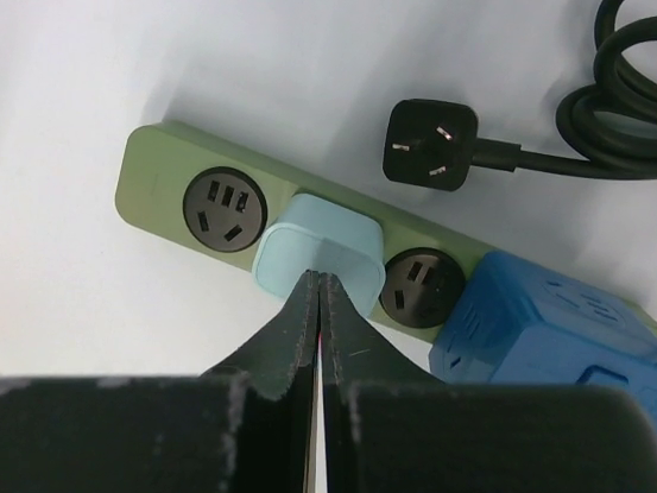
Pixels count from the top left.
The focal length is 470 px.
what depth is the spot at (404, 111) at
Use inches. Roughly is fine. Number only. 7
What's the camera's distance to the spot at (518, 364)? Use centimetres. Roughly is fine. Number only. 13
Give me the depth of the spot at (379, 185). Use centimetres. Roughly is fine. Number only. 21
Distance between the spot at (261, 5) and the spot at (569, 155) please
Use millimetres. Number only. 145
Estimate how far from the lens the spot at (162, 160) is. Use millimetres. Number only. 193
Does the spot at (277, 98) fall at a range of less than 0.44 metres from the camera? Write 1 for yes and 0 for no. 1
